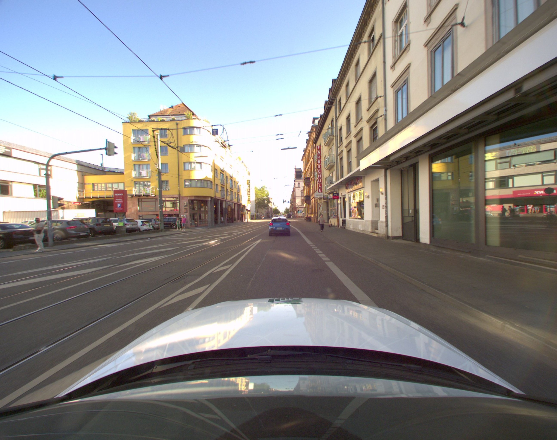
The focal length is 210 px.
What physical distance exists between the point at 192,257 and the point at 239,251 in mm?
1908

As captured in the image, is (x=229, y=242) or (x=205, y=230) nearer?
(x=229, y=242)

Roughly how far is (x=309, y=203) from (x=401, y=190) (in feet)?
119

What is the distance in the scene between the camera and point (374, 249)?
8.62m

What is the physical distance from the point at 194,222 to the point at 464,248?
35.4 metres

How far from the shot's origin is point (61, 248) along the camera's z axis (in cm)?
1197

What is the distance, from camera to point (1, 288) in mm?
4821

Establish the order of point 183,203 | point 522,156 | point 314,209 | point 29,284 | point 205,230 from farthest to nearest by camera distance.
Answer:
point 314,209, point 183,203, point 205,230, point 522,156, point 29,284

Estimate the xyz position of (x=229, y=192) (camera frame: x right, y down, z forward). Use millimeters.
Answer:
(-11872, -5754, 46783)

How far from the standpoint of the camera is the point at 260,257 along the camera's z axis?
7.73 meters

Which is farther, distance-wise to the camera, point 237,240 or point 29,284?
point 237,240

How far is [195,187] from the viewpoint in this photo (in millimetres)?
32747

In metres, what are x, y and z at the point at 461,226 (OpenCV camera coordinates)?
(16.57, 0.74, 19.24)

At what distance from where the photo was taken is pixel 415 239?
9.66m

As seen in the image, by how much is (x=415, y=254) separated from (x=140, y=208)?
125ft

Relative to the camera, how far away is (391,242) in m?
9.99

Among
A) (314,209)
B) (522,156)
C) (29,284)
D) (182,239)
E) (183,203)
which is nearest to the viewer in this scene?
(29,284)

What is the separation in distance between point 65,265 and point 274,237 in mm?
10383

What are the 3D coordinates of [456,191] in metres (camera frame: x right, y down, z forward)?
(30.64, -4.70, 36.76)

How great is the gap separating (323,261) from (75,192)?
1714 inches

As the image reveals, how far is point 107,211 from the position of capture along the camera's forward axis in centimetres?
3899

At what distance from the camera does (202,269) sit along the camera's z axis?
6242 millimetres

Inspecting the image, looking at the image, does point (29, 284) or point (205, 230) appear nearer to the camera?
point (29, 284)
